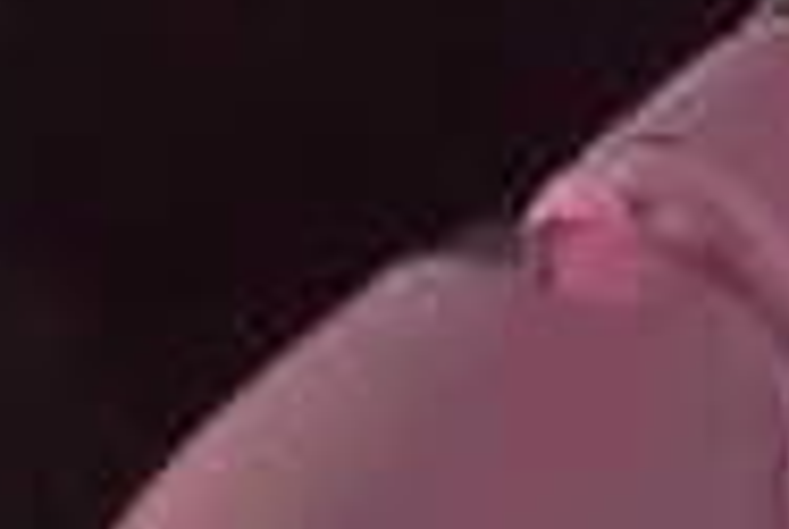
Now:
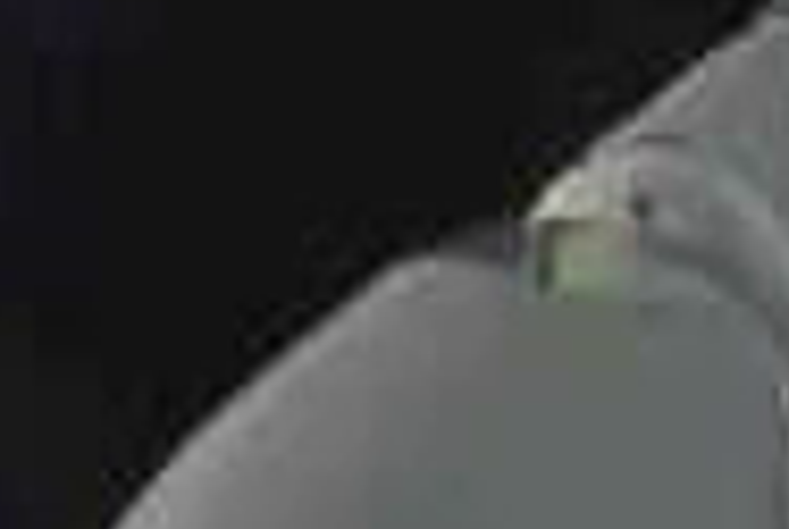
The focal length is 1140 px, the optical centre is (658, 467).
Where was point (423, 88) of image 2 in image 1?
[441, 7]
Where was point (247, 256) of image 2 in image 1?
[267, 173]
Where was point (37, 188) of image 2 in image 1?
[58, 112]
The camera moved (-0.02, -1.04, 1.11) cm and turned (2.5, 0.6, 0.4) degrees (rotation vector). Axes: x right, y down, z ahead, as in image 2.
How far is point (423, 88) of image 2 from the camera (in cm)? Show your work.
In image 1: (441, 7)
Lens distortion: too large to triangulate
Depth by eye ≈ 58.7 cm
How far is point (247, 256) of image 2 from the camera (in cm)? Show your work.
In image 1: (267, 173)
Lens distortion: too large to triangulate
Depth by eye ≈ 61.9 cm
